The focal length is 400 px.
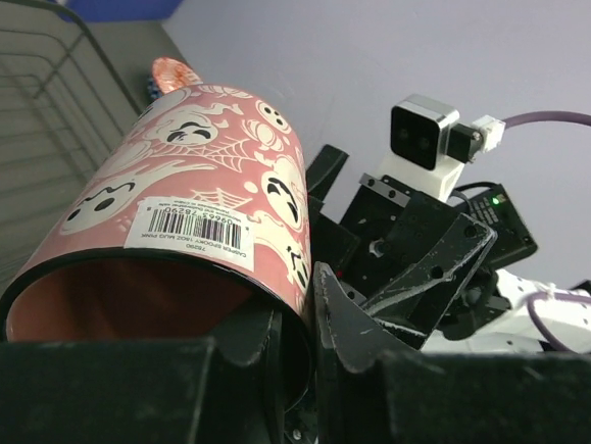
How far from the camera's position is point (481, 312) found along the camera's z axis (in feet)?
1.18

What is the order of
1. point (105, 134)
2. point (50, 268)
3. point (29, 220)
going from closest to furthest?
1. point (50, 268)
2. point (29, 220)
3. point (105, 134)

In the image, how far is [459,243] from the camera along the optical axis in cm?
23.1

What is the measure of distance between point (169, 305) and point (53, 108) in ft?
1.55

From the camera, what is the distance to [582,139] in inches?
25.33

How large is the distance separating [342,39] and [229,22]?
0.768 ft

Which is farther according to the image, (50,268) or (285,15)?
(285,15)

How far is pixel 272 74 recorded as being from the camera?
782mm

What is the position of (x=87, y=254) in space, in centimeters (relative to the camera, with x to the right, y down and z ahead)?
(-4.5, 0.7, 8.6)

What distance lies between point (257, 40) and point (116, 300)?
73.7cm

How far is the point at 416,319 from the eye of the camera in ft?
0.80

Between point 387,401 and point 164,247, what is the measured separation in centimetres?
6.4

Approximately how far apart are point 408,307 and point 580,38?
60.9cm

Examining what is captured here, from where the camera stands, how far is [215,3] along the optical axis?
0.78 meters

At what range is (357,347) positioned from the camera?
7.4 centimetres

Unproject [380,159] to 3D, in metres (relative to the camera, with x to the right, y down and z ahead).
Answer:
(0.162, -0.119, 0.763)

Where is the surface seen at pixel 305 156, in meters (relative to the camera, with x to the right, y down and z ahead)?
(0.021, -0.133, 0.814)

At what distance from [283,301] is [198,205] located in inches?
1.26

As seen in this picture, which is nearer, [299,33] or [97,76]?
[97,76]

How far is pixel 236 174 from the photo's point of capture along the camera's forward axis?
0.380 ft

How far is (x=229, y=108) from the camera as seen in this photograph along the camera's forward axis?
0.14m

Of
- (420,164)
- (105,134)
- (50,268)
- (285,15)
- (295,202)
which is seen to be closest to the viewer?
(50,268)

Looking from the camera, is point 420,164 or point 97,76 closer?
point 420,164
